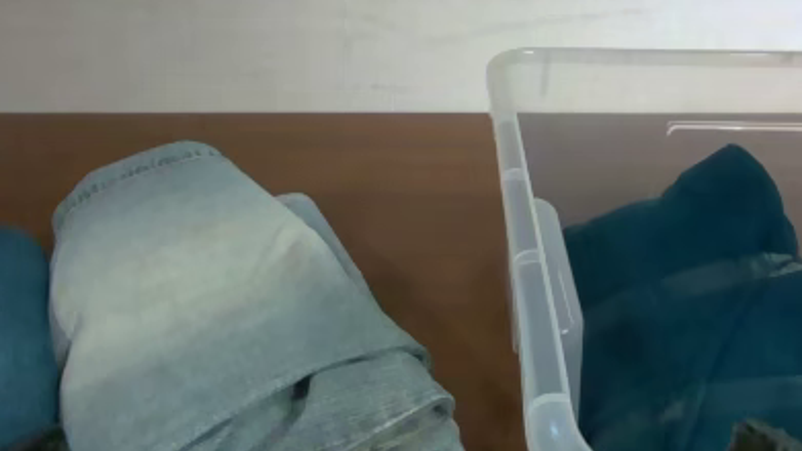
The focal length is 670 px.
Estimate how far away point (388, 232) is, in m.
0.458
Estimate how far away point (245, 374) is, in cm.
26.8
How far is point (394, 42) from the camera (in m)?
0.591
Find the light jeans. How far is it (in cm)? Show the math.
Pixel: (259, 406)
Edge pixels: (62, 386), (410, 337)
Apparent size = sqrt((410 - 62)**2 + (386 - 337)**2) = 351 px
Real size ~ 15.0 cm
Depth = focal length * real size / apparent size = 670 * 15.0 / 351 = 28.6 cm
